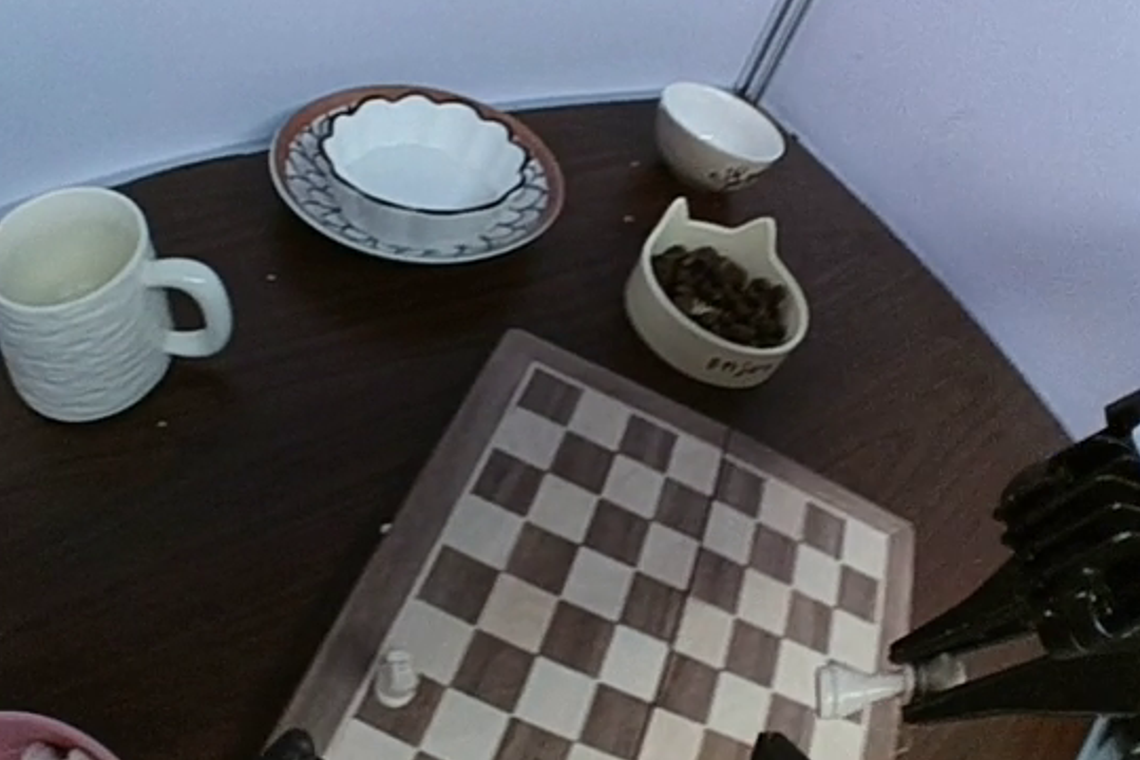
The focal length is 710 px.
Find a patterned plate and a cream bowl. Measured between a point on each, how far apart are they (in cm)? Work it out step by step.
Patterned plate: pixel (294, 153), depth ≈ 45.6 cm
Cream bowl: pixel (427, 172), depth ≈ 49.4 cm
Offset in the image plane ≈ 9.0 cm
Depth offset = 49.4 - 45.6 = 3.8 cm
Total distance = √(offset in the image plane² + depth offset²) = √(9.0² + 3.8²) = 9.8 cm
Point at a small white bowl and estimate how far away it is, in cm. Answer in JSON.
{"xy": [693, 351], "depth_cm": 44.7}
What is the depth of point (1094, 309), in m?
0.56
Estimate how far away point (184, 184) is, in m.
0.45
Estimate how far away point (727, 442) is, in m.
0.40
